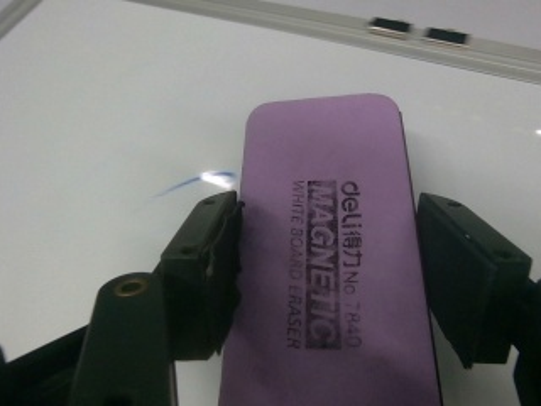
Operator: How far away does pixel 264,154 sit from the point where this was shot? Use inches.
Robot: It's 3.9 in away.
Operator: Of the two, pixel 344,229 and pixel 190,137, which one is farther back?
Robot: The farther one is pixel 190,137.
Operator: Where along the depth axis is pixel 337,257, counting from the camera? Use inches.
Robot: About 3.3 in from the camera.
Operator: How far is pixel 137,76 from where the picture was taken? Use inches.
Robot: Approximately 7.3 in.
